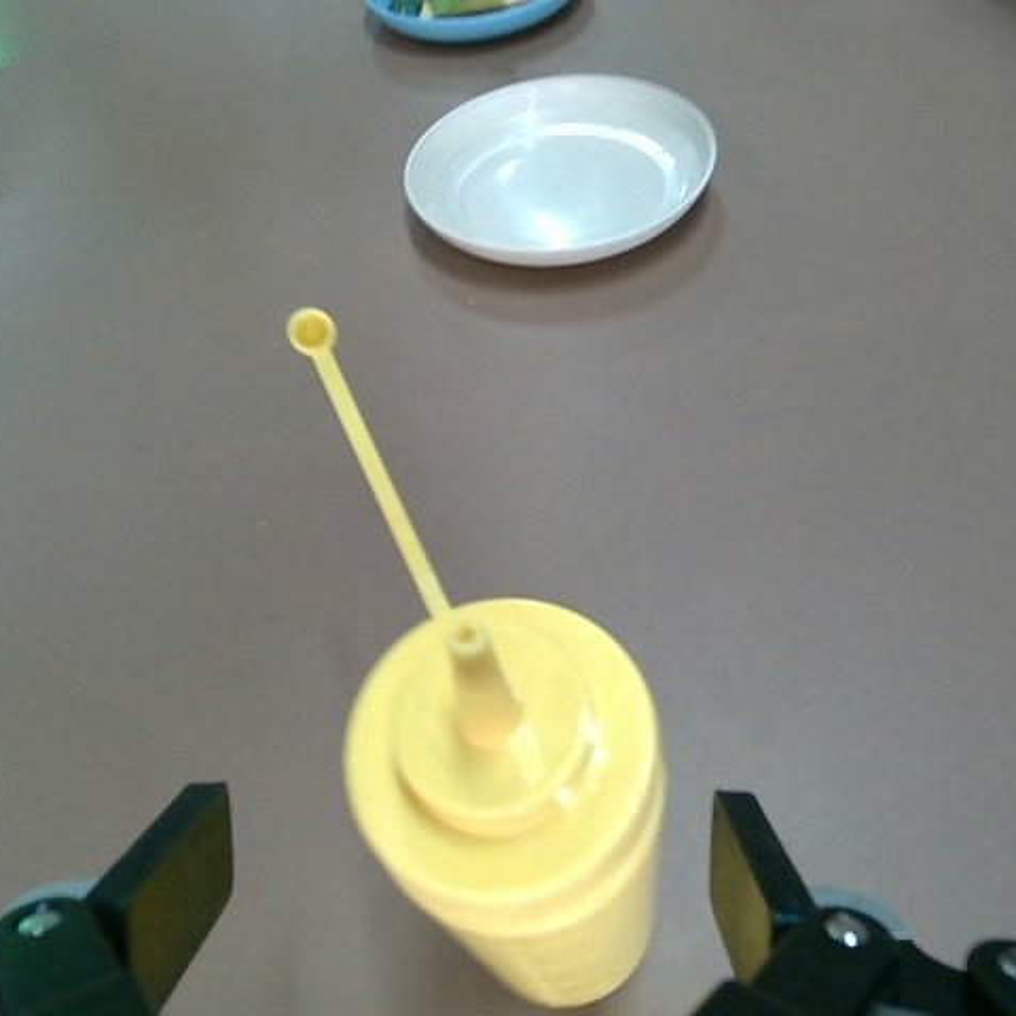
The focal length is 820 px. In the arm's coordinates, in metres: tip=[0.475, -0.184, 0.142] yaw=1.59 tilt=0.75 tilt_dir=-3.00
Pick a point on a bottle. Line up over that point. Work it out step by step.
Bottle: pixel (511, 811)
Going straight down, the gripper lands at: (478, 809)
Gap right in the image ≈ 0.011 m
Gap up in the image ≈ -0.008 m
Image right, in the arm's axes = (cos(yaw), sin(yaw)) = (cos(1.59), sin(1.59)) = (-0.019, 1.000)
Image up, in the arm's axes = (-sin(yaw), cos(yaw)) = (-1.000, -0.019)
Move = gap right × image right + gap up × image up = 0.011 × (-0.019, 1.000) + (-0.008) × (-1.000, -0.019) = (0.008, 0.011) m
Target = tip + move = (0.475, -0.184) + (0.008, 0.011) = (0.483, -0.173) m
Length of the move = √(0.008² + 0.011²) = 0.014 m
Lined up to begin with (within 0.02 m)? 0.014 < 0.02, so yes
